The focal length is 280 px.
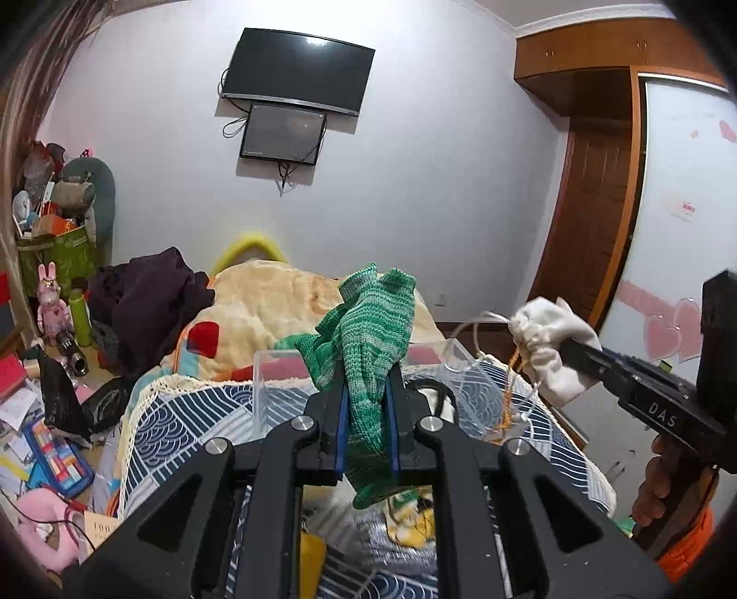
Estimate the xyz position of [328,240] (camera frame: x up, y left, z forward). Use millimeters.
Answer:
(327, 236, 1572)

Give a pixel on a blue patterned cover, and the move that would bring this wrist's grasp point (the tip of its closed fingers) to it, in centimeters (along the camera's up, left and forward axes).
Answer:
(184, 414), offset (-10.3, 22.0, 13.2)

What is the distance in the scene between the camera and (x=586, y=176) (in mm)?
1587

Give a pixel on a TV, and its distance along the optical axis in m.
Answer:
[297,69], 1.044 m

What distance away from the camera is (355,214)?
5.105ft

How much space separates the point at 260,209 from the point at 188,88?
0.845 m

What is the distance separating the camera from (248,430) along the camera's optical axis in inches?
10.65

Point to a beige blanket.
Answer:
(258,303)

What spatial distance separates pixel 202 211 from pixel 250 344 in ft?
3.510

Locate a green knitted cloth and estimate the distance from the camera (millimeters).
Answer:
(363, 322), 111 millimeters

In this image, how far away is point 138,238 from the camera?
1169mm

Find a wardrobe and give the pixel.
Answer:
(681,230)

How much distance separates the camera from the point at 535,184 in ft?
6.133

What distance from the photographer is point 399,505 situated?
0.574 ft

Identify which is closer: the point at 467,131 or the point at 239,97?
the point at 239,97

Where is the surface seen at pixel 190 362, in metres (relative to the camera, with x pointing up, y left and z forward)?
(-0.136, 0.382, 0.503)

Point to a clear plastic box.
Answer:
[276, 387]

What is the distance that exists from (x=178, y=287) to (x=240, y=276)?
22.5 centimetres

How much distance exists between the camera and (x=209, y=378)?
0.501m

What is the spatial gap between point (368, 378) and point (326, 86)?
153.0 cm

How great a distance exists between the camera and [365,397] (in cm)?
9.5

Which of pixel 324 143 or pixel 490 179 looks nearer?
pixel 324 143

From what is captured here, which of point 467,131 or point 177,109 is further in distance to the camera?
point 467,131
